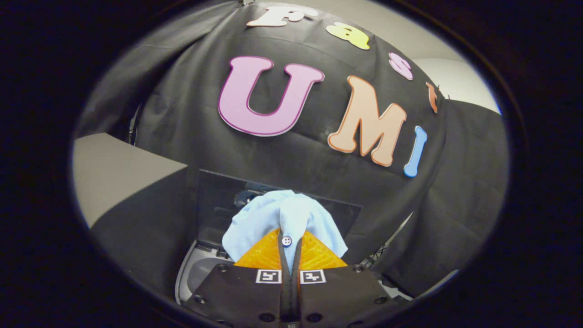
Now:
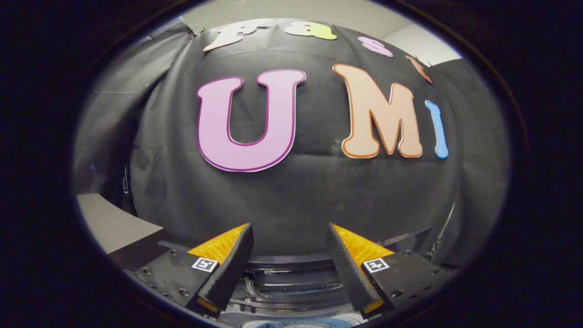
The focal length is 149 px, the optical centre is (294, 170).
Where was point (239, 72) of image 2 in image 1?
[272, 56]
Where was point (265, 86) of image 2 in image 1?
[289, 75]
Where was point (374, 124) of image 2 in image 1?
[359, 129]
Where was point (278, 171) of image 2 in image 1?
[276, 141]
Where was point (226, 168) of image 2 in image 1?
[236, 127]
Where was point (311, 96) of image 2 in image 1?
[321, 94]
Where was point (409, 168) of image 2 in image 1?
[375, 172]
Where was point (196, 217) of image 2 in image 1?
[195, 163]
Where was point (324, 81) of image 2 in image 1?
[336, 85]
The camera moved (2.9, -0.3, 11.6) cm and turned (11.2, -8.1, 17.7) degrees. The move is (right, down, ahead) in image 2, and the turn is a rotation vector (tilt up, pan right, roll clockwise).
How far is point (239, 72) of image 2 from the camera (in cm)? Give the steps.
In image 1: (272, 56)
Lens distortion: too large to triangulate
Depth ≈ 33.1 cm
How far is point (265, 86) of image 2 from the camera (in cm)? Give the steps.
In image 1: (289, 75)
Lens distortion: too large to triangulate
Depth ≈ 33.7 cm
